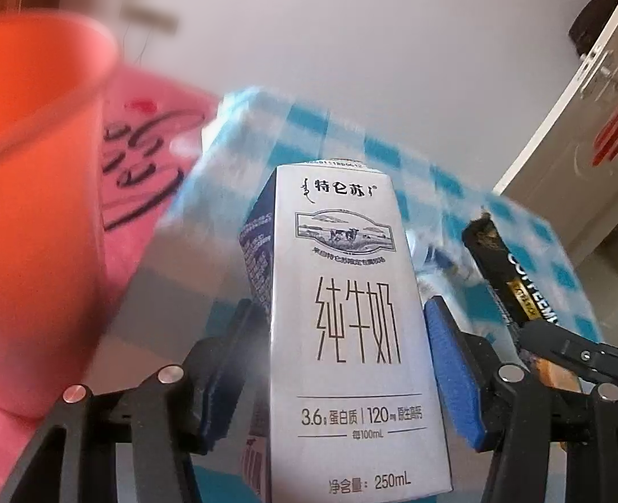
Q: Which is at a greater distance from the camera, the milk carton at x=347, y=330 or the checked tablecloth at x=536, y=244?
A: checked tablecloth
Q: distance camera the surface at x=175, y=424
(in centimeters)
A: 6.9
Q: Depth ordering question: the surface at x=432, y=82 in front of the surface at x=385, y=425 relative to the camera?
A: no
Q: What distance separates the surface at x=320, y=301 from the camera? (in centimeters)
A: 10.7
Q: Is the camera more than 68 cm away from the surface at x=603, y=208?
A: yes
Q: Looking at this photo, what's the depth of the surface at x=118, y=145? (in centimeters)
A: 43.6
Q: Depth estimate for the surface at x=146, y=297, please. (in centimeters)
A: 21.3
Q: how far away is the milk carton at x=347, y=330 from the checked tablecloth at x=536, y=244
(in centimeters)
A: 53.5
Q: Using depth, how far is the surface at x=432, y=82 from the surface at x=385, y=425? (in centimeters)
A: 152.1
